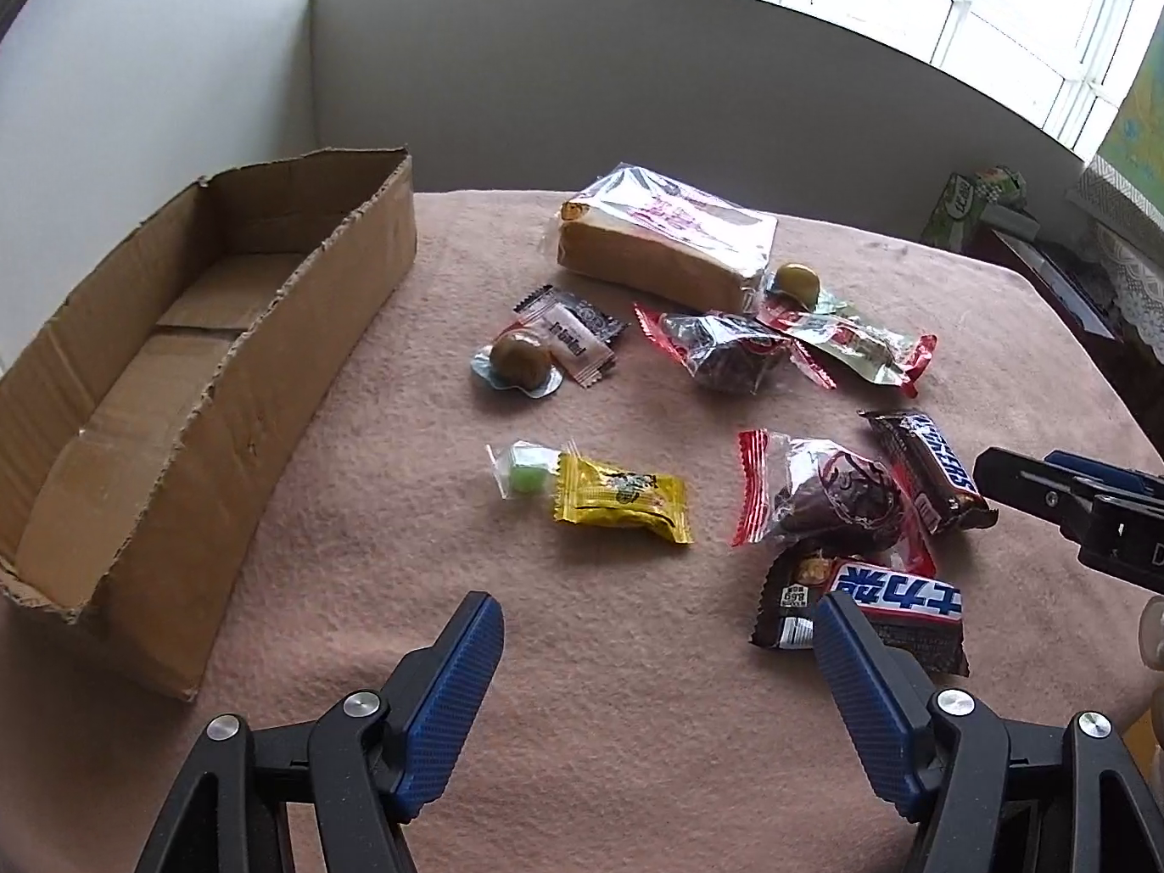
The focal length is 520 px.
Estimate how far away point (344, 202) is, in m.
0.23
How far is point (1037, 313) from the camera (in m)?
0.40
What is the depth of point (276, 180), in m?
0.21
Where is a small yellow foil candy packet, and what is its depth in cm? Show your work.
Location: (595, 491)
Edge pixels: (557, 484), (686, 508)
Apparent size = √((686 - 557)² + (508 - 484)²) = 131 px
Actual size ≈ 4.6 cm
Distance from the camera = focal length × actual size / apparent size = 520 × 4.6 / 131 = 18.3 cm
